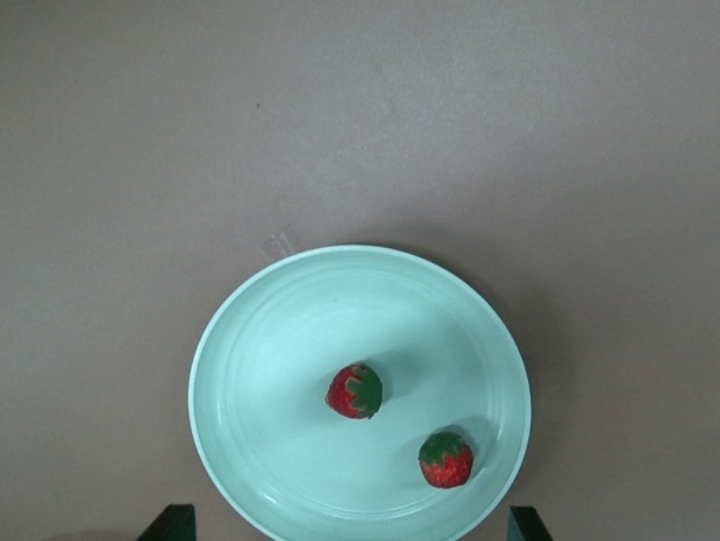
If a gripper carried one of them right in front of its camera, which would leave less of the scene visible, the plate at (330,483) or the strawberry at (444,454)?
the plate

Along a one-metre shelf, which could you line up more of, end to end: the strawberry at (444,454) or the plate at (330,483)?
the strawberry

